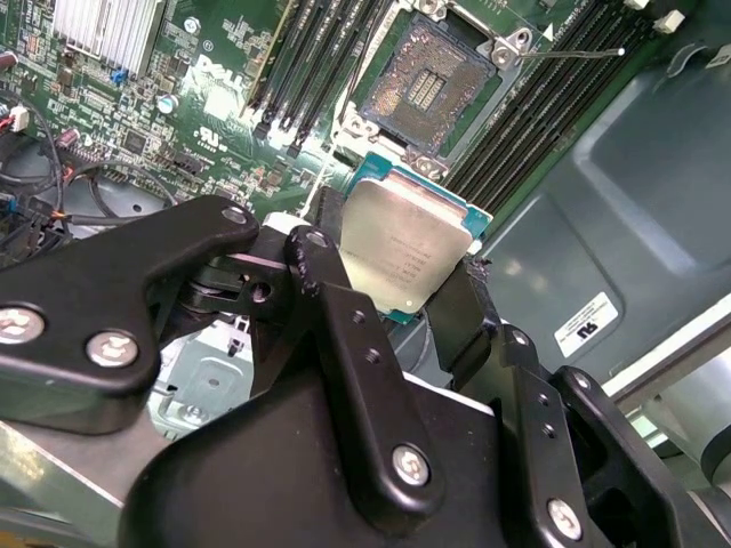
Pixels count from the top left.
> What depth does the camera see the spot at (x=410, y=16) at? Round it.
22 centimeters.
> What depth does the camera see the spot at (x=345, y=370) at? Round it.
7 centimeters.
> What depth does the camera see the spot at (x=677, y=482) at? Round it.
9 centimeters.
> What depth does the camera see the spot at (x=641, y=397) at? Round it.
16 centimeters.
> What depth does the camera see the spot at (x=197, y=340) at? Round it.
25 centimeters.
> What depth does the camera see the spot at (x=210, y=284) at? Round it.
10 centimeters.
